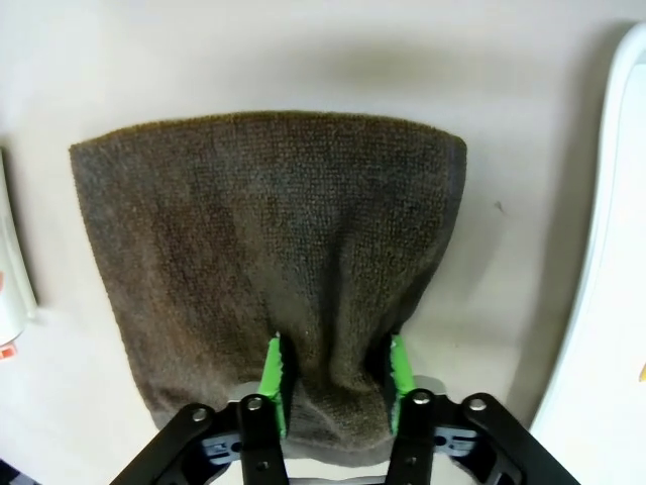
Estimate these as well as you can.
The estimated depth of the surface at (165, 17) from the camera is 11.7 cm.
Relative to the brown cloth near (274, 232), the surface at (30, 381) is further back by 9.0 cm.
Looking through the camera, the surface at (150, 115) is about 13.3 cm away.
